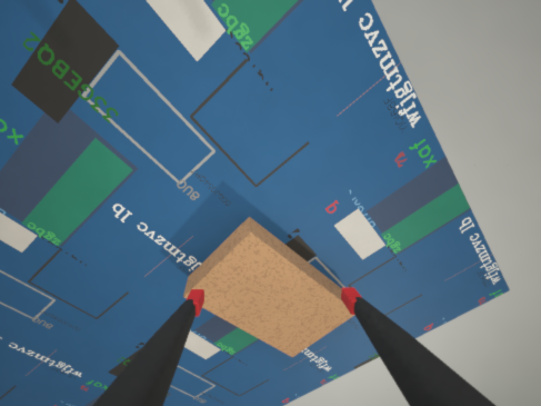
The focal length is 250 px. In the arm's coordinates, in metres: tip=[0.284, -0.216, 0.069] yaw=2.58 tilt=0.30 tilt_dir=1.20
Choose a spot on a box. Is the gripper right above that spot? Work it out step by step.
Box: at (268, 290)
Where the gripper would land: (259, 213)
Offset right in the picture ≈ 0.007 m
Offset up in the picture ≈ -0.073 m
Picture right, in the arm's axes = (cos(yaw), sin(yaw)) = (cos(2.58), sin(2.58)) = (-0.846, 0.533)
Picture up, in the arm's axes = (-sin(yaw), cos(yaw)) = (-0.533, -0.846)
Move = offset right * picture right + offset up * picture up = 0.007 * (-0.846, 0.533) + (-0.073) * (-0.533, -0.846) = (0.033, 0.065) m
Target = tip + move = (0.284, -0.216) + (0.033, 0.065) = (0.317, -0.151) m
Length of the move = sqrt(0.033^2 + 0.065^2) = 0.073 m
Lined up (within 0.02 m)? 0.073 >= 0.02, so no
